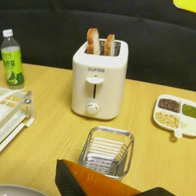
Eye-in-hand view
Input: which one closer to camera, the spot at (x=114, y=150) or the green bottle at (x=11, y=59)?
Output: spot at (x=114, y=150)
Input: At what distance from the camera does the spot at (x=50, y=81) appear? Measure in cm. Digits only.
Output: 63.9
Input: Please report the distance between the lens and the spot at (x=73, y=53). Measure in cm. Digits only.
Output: 75.7
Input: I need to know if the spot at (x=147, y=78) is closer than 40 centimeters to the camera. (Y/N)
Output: N
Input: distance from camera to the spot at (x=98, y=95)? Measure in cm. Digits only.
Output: 43.3
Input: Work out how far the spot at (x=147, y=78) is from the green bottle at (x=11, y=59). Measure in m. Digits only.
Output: 0.551
